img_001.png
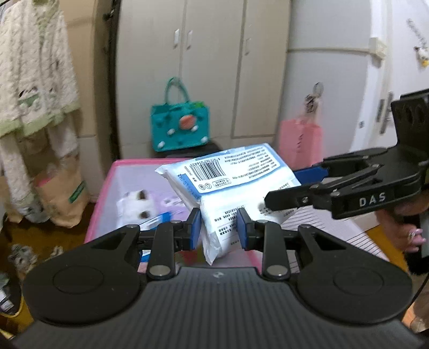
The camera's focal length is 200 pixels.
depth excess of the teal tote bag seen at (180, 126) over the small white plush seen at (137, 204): 61.5 cm.
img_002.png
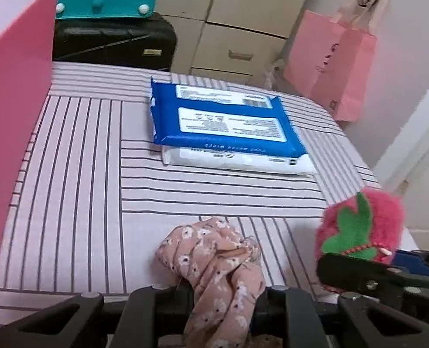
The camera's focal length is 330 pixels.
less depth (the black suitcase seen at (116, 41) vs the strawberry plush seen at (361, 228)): The strawberry plush.
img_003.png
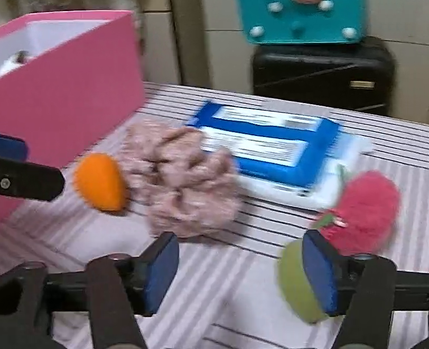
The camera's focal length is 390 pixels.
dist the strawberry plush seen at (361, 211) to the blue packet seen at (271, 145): 10.4 cm.
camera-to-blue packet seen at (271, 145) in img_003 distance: 30.0 cm.
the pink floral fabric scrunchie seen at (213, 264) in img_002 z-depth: 12.0 cm.
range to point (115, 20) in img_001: 78.7 cm.
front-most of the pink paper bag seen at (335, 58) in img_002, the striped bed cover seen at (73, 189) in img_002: The striped bed cover.
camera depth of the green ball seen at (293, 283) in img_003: 21.1 cm.
